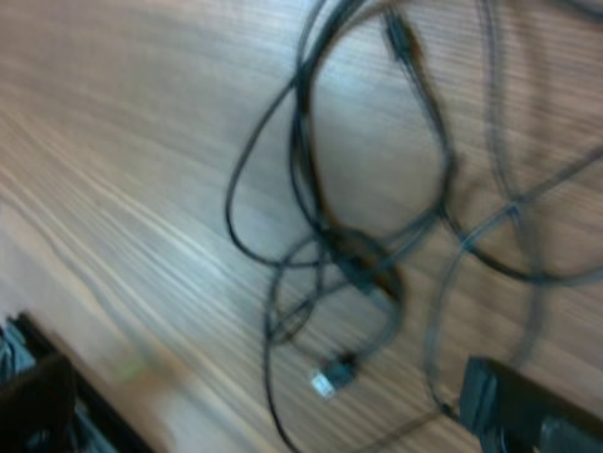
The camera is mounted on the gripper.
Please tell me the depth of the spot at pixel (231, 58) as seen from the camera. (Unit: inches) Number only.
9.5

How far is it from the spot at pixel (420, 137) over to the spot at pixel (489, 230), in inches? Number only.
2.1

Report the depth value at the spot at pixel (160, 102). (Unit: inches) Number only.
10.9

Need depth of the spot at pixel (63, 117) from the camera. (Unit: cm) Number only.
34.1

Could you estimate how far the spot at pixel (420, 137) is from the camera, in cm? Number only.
19.4

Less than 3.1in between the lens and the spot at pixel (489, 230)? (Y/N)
N

